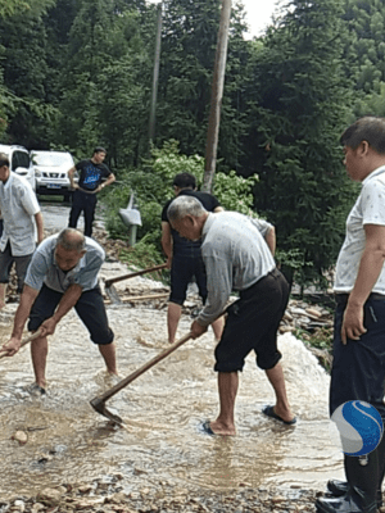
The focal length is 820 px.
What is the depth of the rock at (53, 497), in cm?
438.3
